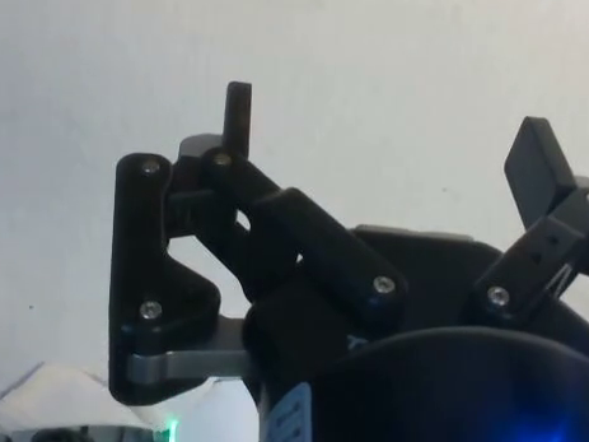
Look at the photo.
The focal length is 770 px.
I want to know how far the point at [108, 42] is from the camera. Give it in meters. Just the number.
0.550
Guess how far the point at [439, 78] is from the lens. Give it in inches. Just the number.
22.9
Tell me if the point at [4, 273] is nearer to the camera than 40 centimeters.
No.
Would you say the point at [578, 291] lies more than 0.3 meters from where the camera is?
Yes.
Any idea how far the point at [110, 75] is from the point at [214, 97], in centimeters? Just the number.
7.8
